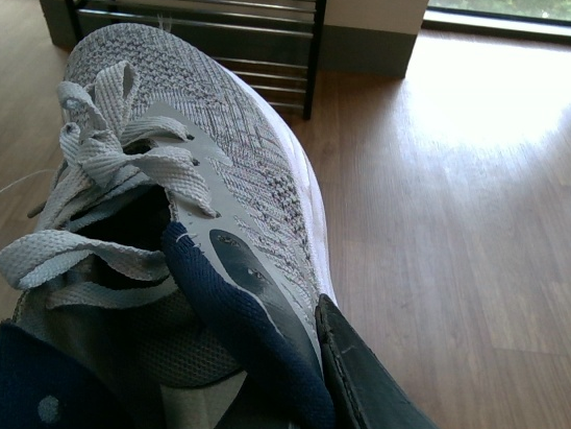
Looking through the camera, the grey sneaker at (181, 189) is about 9.9 cm away.
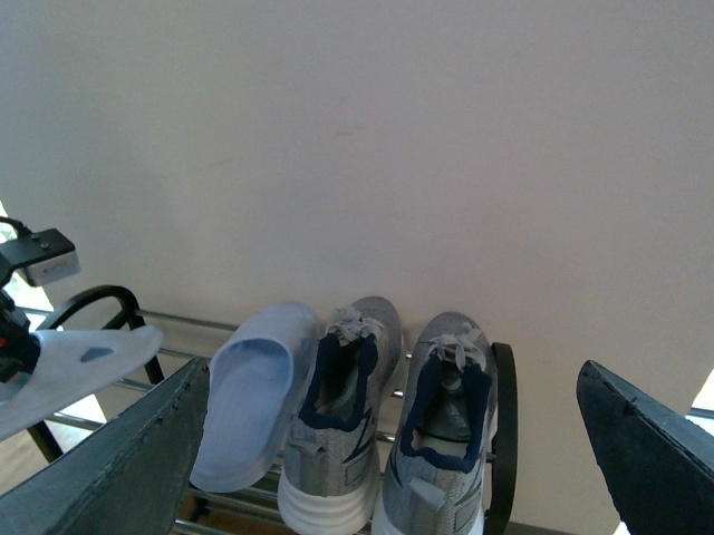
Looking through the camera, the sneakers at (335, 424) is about 33.3 cm away.
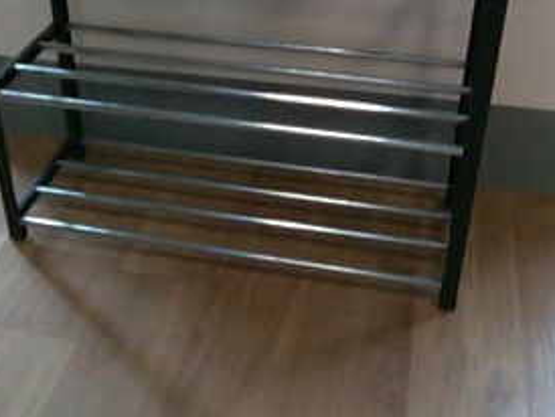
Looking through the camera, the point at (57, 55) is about 107.2 cm away.
